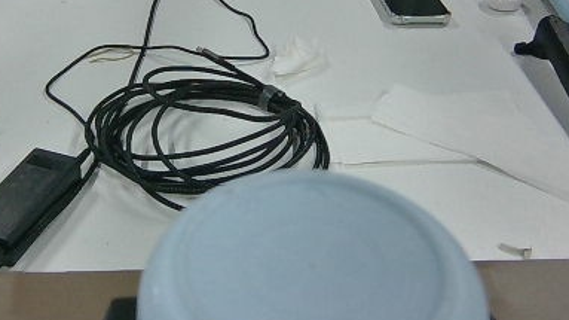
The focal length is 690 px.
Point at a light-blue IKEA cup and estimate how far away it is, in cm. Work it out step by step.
Position in the image: (312, 305)
Opposite edges: (137, 303), (486, 303)
Span in pixels = 486 − 137 = 349 px
True span ≈ 5.7 cm
Distance = focal length × true span ÷ span in pixels = 690 × 5.7 ÷ 349 = 11.3 cm
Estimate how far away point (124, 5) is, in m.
0.918
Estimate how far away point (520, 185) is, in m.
0.624
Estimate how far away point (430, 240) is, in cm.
12.0
